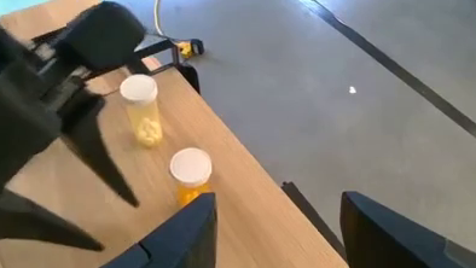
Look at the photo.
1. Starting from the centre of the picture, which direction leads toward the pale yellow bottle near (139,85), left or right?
left
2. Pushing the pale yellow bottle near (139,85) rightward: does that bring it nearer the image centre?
yes
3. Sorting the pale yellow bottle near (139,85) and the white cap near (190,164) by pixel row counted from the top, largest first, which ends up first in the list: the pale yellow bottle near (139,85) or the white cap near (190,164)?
the white cap
